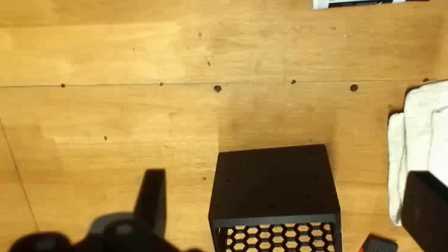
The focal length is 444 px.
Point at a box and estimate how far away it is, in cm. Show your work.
Position in the image: (275, 184)
Edge pixels: (209, 212), (339, 207)
Apparent size = √((339 - 209)² + (212 - 207)²) = 130 px
Real size ≈ 13.4 cm
Depth = focal length · real size / apparent size = 444 · 13.4 / 130 = 45.8 cm
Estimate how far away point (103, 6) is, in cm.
51.0
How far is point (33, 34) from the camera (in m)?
0.54
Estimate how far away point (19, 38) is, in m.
0.54
